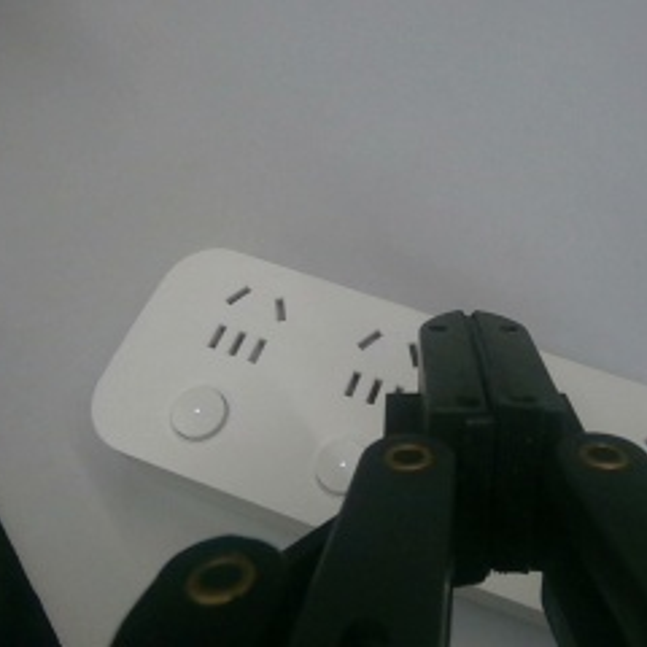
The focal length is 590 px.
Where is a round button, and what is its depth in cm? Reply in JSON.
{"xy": [200, 411], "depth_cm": 15.8}
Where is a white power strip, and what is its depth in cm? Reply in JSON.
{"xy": [260, 362], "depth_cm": 16.7}
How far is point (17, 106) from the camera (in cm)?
24.6
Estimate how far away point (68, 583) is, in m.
0.17
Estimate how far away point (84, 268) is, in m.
0.21
